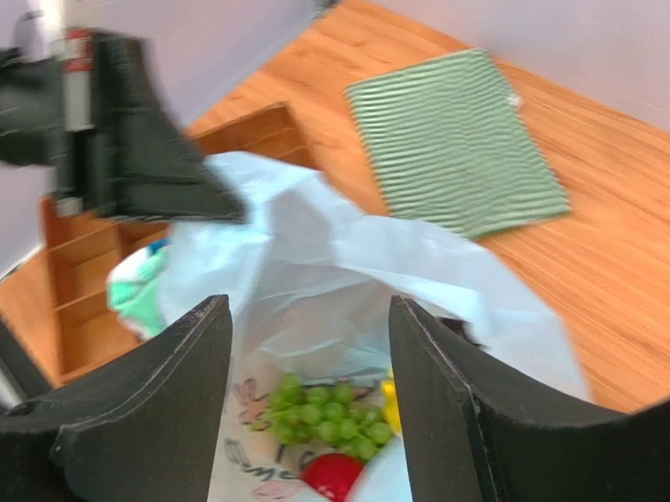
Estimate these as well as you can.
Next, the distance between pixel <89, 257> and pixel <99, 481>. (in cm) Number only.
65.0
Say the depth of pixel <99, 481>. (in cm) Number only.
6.0
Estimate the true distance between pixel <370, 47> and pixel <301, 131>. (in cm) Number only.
21.6
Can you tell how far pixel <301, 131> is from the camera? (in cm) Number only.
67.8
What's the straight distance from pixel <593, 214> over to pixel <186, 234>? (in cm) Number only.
47.9
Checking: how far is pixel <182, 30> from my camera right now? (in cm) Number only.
72.4
